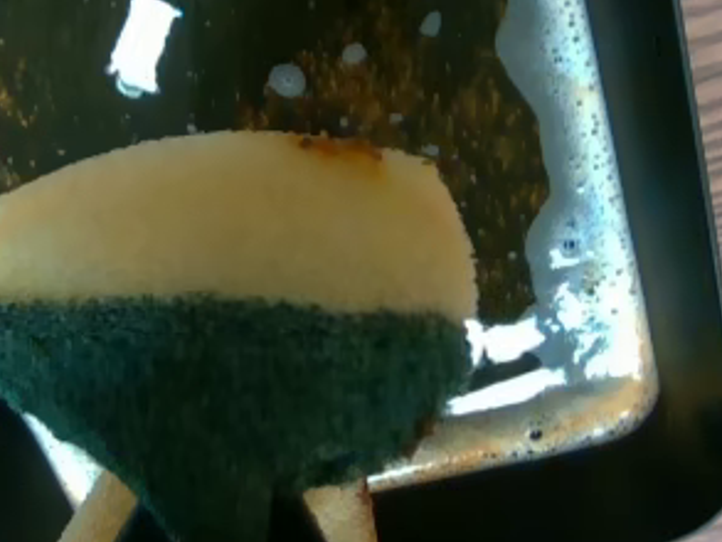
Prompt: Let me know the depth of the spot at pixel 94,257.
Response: About 7.4 cm.

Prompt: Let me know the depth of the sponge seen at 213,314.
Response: About 7.4 cm.

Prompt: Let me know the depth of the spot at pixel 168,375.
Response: About 7.4 cm.

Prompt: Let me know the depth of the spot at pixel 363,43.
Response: About 18.7 cm.

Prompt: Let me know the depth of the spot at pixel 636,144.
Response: About 19.4 cm.

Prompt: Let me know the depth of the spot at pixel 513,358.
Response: About 22.7 cm.

